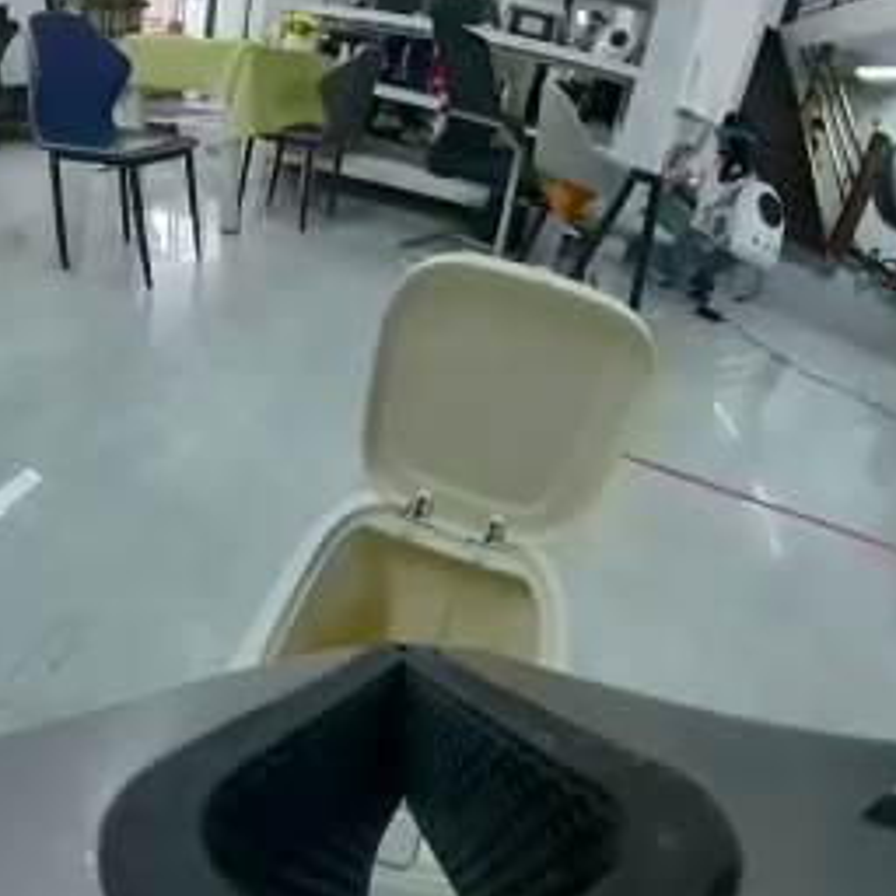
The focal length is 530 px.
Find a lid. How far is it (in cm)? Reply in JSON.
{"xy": [505, 376], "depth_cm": 35.0}
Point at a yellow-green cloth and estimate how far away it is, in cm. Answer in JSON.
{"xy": [264, 82], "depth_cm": 182.6}
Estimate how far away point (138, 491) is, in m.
0.92
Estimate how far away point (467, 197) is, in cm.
284.3
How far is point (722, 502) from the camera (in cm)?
120.9
